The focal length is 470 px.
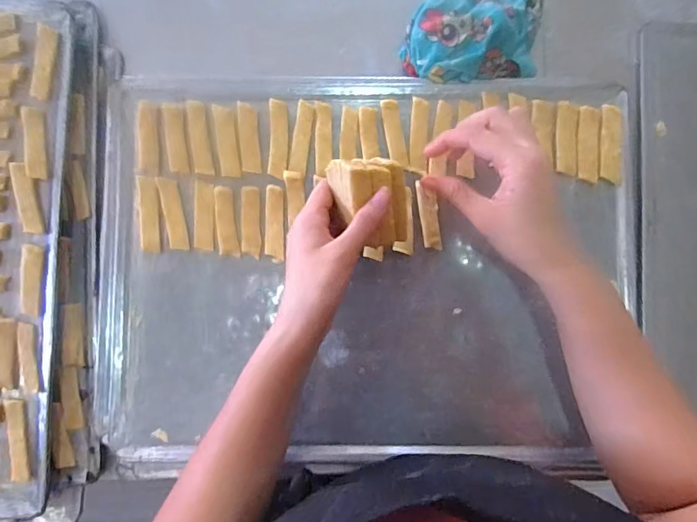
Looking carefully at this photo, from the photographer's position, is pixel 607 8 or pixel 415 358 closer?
pixel 415 358

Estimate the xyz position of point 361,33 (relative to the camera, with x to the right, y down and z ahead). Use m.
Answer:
(0.013, -0.218, 0.446)

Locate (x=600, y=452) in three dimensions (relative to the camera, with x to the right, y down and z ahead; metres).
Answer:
(0.186, 0.142, 0.343)

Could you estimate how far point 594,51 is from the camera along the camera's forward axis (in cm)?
45.4

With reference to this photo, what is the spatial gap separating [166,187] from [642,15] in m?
0.49

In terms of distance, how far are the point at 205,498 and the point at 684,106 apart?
1.772 feet

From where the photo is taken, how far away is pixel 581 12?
18.05 inches

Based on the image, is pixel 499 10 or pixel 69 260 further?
pixel 69 260

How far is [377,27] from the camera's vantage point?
0.45m

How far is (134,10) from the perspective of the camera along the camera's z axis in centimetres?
45.7

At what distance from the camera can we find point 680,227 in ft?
1.46

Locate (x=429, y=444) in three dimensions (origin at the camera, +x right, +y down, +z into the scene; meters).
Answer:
(0.070, 0.158, 0.400)

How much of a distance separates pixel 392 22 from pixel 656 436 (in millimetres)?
404

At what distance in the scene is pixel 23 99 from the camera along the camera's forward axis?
42.6cm

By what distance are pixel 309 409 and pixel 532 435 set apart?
0.19m

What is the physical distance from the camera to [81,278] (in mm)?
432

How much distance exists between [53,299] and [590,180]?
1.587 feet

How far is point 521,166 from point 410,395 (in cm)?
21.6

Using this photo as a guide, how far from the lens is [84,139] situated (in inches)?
17.21

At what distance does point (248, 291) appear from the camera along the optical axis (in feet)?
1.35
